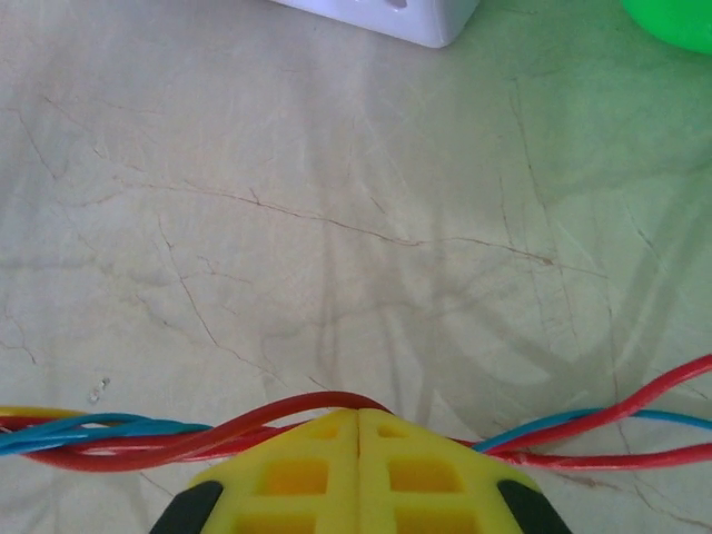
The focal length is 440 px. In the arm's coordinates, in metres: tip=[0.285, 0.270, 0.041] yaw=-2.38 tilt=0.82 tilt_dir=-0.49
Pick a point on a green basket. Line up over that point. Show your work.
Green basket: pixel (681, 22)
Going straight down, the gripper lands at: (392, 427)
Offset right in the image ≈ 0.080 m
Offset up in the image ≈ 0.092 m
Image right, in the arm's axes = (cos(yaw), sin(yaw)) = (cos(-2.38), sin(-2.38)) = (-0.724, -0.690)
Image up, in the arm's axes = (-sin(yaw), cos(yaw)) = (0.690, -0.724)
Move = offset right × image right + offset up × image up = 0.080 × (-0.724, -0.690) + 0.092 × (0.690, -0.724) = (0.006, -0.122) m
New position = tip + move = (0.285, 0.270) + (0.006, -0.122) = (0.291, 0.148) m
Length of the move = √(0.006² + (-0.122)²) = 0.122 m
Already lined up (within 0.02 m)? 0.122 ≥ 0.02, so no
